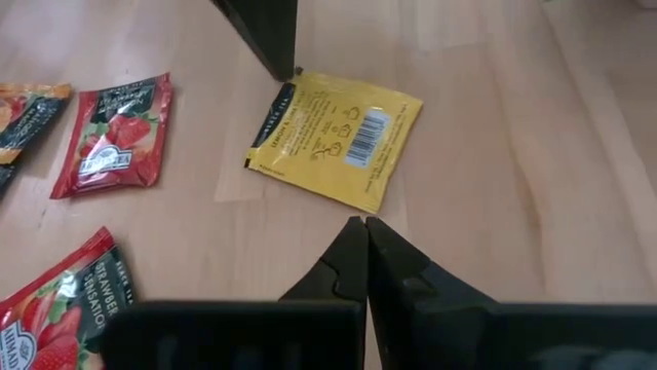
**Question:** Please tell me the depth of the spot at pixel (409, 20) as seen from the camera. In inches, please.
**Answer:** 7.7 in

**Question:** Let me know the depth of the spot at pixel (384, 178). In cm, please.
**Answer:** 15.2 cm

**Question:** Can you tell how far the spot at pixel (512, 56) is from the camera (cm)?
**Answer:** 17.0 cm

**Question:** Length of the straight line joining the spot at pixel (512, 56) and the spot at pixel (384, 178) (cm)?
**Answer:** 9.5 cm

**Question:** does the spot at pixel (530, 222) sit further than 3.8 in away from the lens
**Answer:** yes

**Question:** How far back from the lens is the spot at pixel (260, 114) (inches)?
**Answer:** 7.3 in

